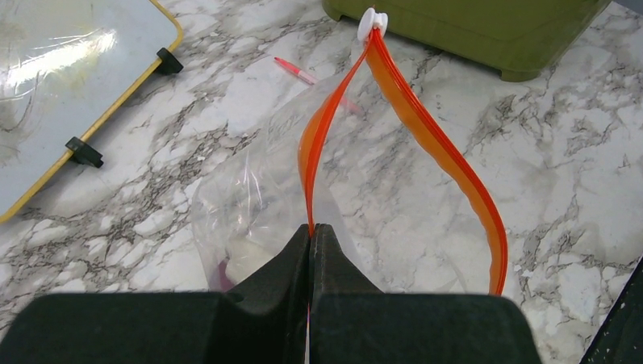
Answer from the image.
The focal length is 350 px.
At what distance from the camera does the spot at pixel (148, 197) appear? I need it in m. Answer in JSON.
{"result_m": 0.365}
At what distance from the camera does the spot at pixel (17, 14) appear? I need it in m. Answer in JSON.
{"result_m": 0.346}
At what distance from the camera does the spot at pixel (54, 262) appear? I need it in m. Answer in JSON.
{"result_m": 0.331}
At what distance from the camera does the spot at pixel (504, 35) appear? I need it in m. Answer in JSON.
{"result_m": 0.396}
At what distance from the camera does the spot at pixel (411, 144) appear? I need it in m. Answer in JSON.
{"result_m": 0.401}
